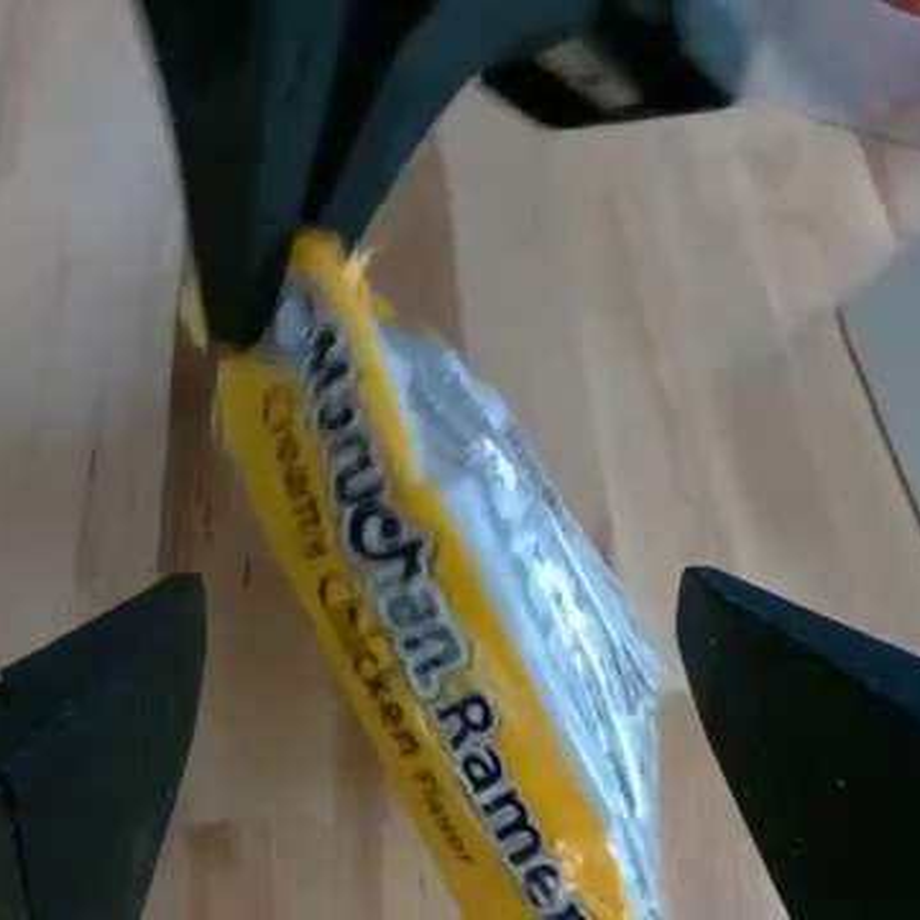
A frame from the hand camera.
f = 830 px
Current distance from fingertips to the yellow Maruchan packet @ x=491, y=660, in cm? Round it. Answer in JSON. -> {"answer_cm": 1}
